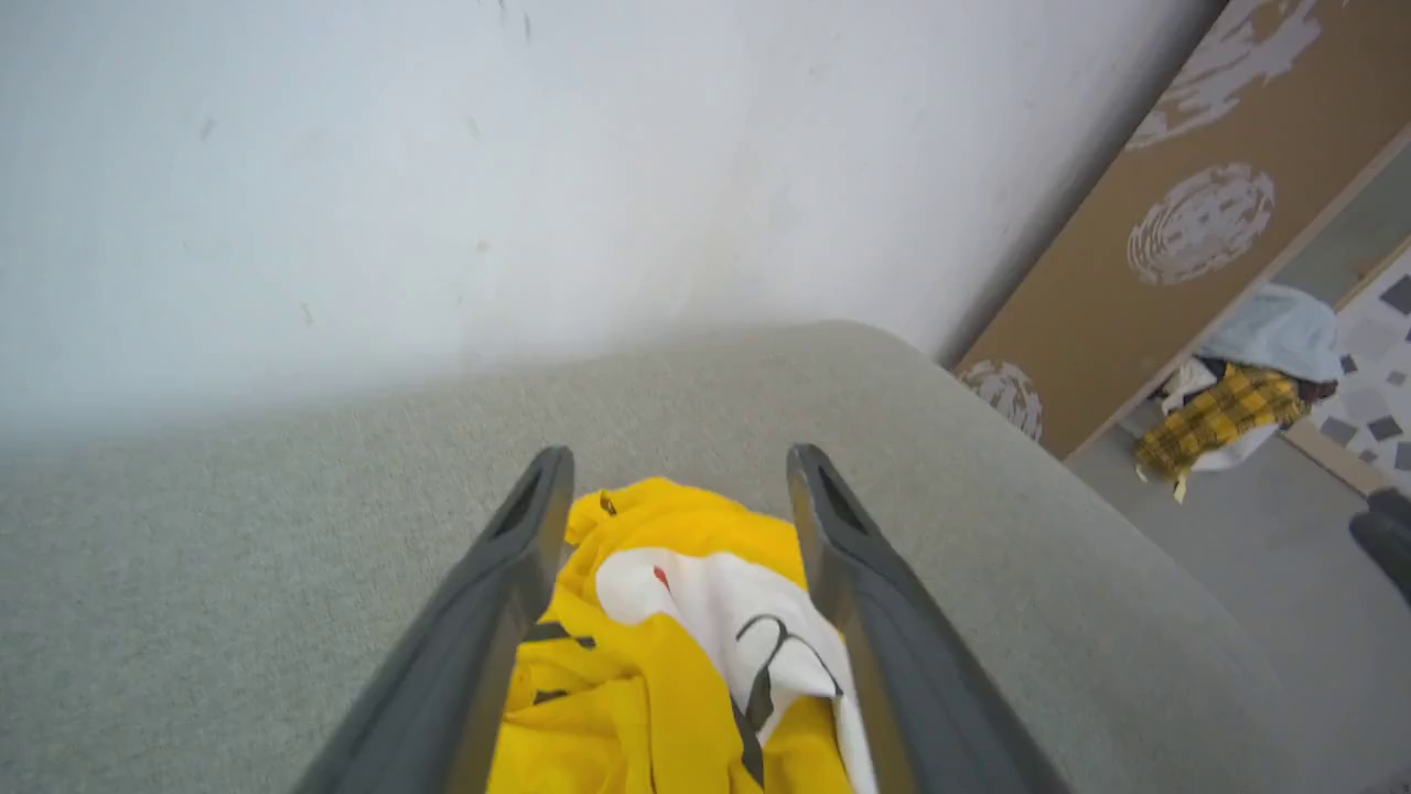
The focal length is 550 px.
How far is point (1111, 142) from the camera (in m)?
0.837
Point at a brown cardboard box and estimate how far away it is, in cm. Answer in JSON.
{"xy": [1275, 122], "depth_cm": 60.8}
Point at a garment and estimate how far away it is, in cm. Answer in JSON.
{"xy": [1251, 400], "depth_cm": 103.6}
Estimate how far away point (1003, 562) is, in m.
0.371
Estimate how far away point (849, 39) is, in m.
0.455
